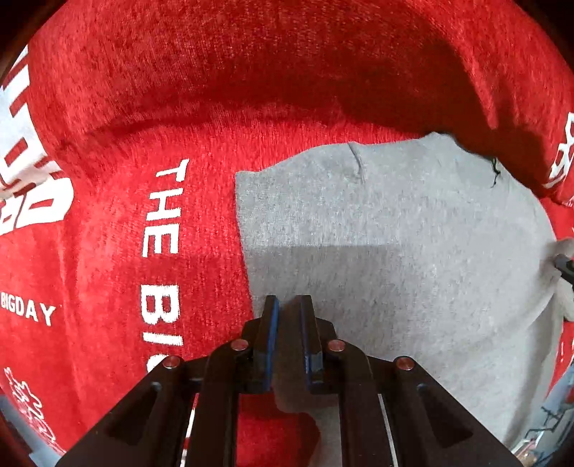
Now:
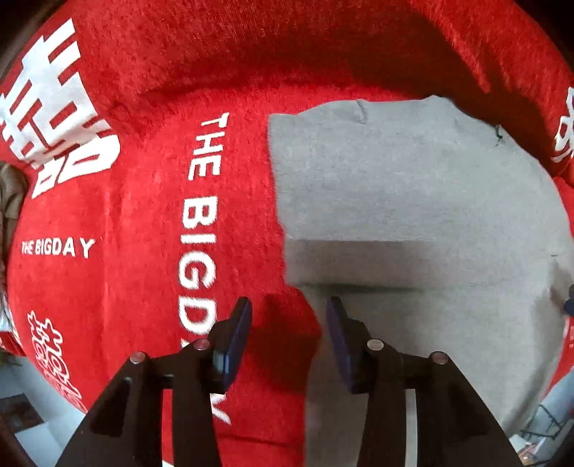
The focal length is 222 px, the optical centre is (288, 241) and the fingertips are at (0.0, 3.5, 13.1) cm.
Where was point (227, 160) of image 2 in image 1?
[186, 232]
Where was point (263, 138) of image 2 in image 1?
[230, 201]
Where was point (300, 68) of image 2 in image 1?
[276, 102]
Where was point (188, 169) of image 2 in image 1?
[142, 240]
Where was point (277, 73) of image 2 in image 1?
[247, 108]
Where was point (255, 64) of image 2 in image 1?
[220, 96]
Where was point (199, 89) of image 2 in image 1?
[153, 127]
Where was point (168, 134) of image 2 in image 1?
[121, 183]
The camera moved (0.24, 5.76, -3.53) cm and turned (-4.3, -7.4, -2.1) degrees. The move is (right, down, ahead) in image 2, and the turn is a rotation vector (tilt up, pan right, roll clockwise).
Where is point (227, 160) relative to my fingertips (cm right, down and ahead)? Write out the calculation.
In image 1: (186, 232)
Lens distortion: too large to triangulate
Depth by eye ≈ 20.6 cm
Right of the camera ≈ -6.1 cm
Down from the camera ≈ -8.0 cm
From the fingertips = (right, down, depth) - fingertips = (-6.1, -8.0, 20.6) - (0.0, 3.5, 13.1) = (-6.1, -11.5, 7.5) cm
Is that point where the fingertips would close? no
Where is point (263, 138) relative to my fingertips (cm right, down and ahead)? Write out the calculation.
In image 1: (230, 201)
Lens distortion: too large to triangulate
Depth by eye ≈ 20.7 cm
Right of the camera ≈ -2.5 cm
Down from the camera ≈ -10.4 cm
From the fingertips = (right, down, depth) - fingertips = (-2.5, -10.4, 20.7) - (0.0, 3.5, 13.1) = (-2.5, -13.9, 7.6) cm
Is that point where the fingertips would close? no
